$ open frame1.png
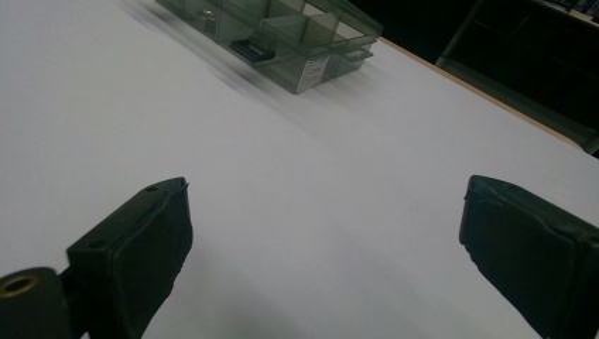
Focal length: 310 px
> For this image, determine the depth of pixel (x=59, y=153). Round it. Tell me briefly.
About 6 in.
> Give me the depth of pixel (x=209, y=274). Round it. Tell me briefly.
Depth: 5 in.
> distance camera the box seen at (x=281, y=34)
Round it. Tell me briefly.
Looks like 9 in.
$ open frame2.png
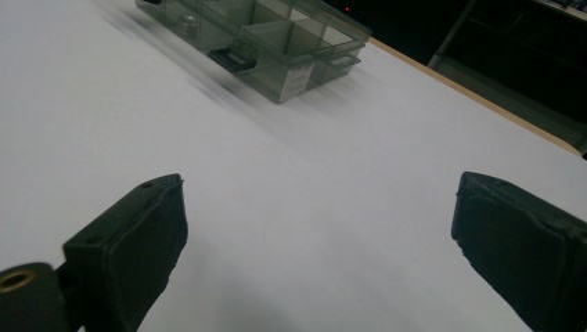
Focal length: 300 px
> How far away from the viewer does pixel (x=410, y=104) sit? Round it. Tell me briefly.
Roughly 12 in from the viewpoint.
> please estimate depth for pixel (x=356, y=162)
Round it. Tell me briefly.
Close to 9 in.
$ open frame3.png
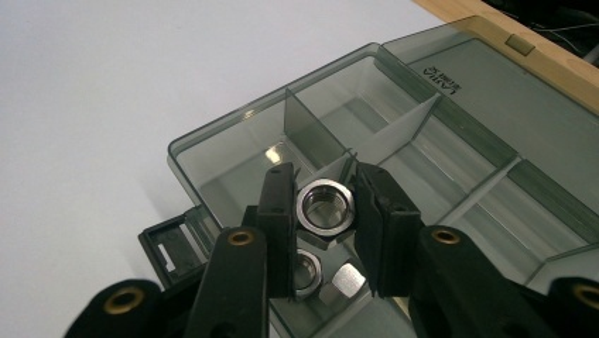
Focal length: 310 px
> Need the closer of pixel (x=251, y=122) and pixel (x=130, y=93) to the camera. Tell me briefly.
Pixel (x=251, y=122) is in front.
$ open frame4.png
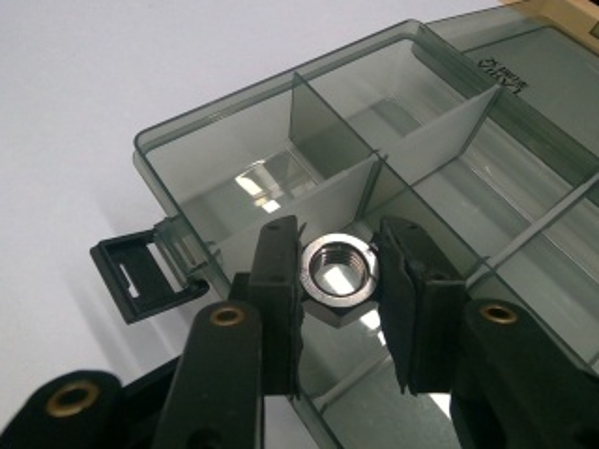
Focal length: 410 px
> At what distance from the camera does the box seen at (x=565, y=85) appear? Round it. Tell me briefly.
I'd estimate 8 in.
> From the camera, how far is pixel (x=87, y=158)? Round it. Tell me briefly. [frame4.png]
It's 7 in away.
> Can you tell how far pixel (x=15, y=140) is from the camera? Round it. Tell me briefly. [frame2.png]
6 in, roughly.
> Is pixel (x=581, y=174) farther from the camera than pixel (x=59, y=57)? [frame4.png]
nope
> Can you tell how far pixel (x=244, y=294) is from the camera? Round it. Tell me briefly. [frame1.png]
Close to 5 in.
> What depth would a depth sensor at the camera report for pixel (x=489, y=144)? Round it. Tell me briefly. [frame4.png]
About 7 in.
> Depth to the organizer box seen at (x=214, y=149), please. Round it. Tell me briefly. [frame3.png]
Around 6 in.
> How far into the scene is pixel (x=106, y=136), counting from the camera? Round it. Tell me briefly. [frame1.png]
About 7 in from the camera.
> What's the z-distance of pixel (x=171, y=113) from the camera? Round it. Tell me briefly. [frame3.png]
About 8 in.
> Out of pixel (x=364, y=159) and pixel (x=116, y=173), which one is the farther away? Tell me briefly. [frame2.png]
Pixel (x=364, y=159) is more distant.
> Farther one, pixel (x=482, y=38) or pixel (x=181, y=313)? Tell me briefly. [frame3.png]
Pixel (x=482, y=38), by depth.
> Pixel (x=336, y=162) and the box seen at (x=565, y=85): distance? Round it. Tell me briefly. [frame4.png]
About 6 in.
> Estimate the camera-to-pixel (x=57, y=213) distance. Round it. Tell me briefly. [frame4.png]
The depth is 6 in.
